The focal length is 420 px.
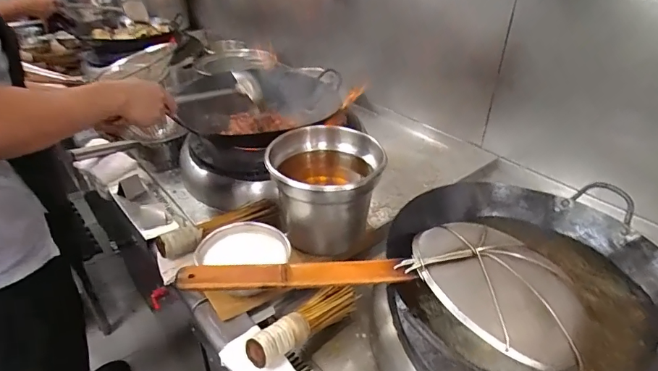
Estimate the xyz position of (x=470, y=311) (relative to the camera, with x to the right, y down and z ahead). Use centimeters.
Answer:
(19.0, 16.9, 56.2)

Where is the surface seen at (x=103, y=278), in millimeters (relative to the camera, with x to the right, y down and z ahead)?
(-1022, 423, 1895)

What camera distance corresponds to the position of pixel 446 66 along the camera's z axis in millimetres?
1497

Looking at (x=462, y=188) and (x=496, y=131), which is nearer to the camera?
(x=462, y=188)

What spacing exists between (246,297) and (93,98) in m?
0.423

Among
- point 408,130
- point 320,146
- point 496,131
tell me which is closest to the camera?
point 320,146

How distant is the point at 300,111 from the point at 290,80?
0.547ft

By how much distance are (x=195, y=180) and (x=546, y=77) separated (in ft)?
3.171

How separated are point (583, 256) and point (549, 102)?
56.1 cm

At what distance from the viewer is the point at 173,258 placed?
83.9 cm

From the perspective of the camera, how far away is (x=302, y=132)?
35.54 inches

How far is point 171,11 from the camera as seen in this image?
228.5 centimetres

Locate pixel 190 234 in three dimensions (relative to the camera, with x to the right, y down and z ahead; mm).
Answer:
(-291, 102, 874)

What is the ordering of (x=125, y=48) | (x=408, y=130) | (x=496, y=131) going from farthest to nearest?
(x=125, y=48), (x=408, y=130), (x=496, y=131)

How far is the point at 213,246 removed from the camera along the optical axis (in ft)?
2.730

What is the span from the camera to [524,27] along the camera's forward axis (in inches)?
40.33

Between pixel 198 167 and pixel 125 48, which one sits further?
pixel 125 48

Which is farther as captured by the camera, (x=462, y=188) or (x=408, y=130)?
(x=408, y=130)

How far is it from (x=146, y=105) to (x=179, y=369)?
119.6 cm

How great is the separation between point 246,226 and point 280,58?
3.402 ft

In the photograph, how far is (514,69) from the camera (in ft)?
3.640

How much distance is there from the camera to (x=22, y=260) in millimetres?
698

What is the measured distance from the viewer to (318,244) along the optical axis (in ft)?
2.932
